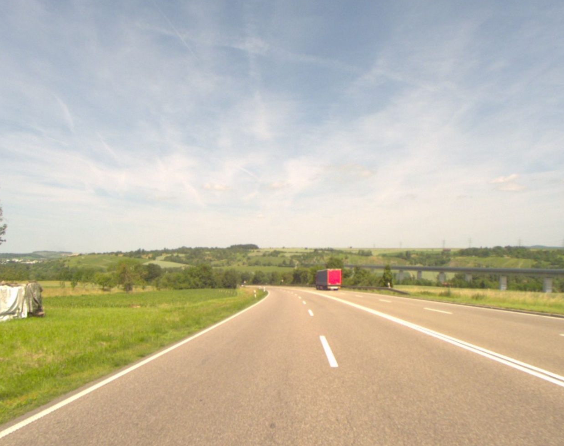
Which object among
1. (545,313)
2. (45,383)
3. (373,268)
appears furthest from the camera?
(373,268)

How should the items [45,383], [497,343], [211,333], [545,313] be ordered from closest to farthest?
[45,383] < [497,343] < [211,333] < [545,313]

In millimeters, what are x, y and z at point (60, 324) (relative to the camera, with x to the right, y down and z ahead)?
(-9503, 4316, 16843)

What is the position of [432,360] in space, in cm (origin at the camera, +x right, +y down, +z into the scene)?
(311, 285, 836)

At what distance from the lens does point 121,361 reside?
8.77 m

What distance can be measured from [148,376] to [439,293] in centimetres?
3433

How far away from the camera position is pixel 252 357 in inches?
354

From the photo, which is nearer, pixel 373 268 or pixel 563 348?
pixel 563 348

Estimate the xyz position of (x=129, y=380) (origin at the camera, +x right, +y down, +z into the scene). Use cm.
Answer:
(-274, 282, 697)

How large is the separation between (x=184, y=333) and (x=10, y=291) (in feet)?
32.3

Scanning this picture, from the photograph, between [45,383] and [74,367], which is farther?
[74,367]

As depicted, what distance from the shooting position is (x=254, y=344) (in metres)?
11.0

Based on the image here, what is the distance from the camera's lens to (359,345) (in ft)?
34.6

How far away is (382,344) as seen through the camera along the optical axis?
1053cm

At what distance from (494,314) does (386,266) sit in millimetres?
40778

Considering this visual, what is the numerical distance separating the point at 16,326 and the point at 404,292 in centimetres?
3445

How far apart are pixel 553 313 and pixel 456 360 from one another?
12.3 metres

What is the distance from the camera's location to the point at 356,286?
220 ft

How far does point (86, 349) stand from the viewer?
1107 cm

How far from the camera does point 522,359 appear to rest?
27.6ft

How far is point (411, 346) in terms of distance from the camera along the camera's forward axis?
33.4 feet

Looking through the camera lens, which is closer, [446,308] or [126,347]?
[126,347]

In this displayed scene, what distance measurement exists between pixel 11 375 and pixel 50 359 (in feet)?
4.86
